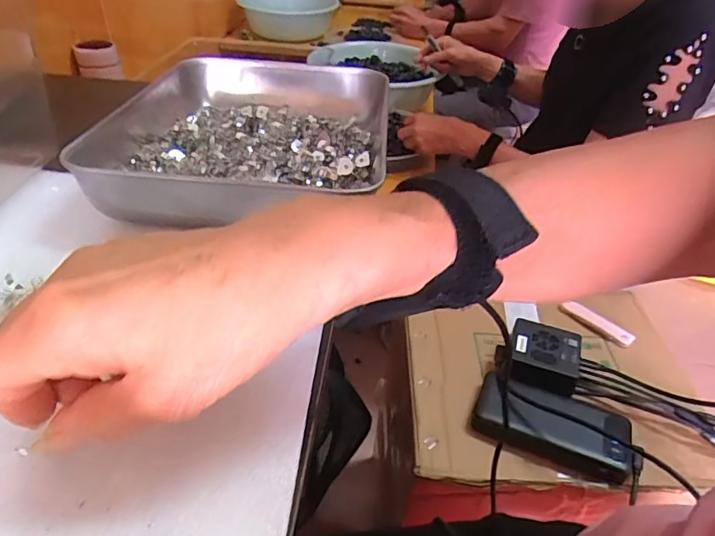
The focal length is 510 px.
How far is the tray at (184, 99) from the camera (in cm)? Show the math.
Edge pixels: (59, 155), (385, 155)
Actual span ~ 25.9 cm
Span in pixels = 385 - 59 = 326 px
Depth = focal length * actual span / span in pixels = 510 * 25.9 / 326 = 40.5 cm
